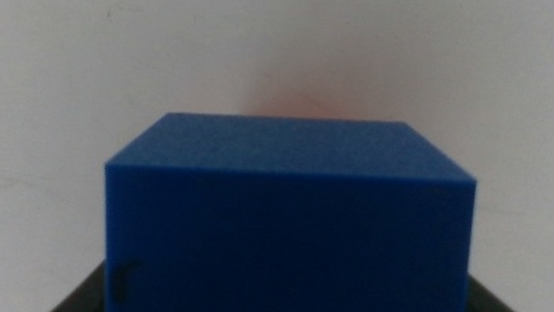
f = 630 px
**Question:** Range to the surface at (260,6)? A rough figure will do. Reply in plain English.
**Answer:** About 23 centimeters from the camera.

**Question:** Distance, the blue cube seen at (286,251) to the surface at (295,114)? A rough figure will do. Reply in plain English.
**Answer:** My estimate is 14 centimeters.

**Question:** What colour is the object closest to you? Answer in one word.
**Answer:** Blue

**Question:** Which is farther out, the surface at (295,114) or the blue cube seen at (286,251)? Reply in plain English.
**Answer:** That would be the surface at (295,114).

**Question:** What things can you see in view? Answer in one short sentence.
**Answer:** I can see a block in front of a pale surface with a faint reddish patch, and dark shapes at the bottom corners.

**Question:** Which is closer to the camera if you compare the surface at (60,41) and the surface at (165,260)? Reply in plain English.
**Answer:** That would be the surface at (165,260).

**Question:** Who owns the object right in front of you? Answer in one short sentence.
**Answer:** I can't tell who owns it from this photo.

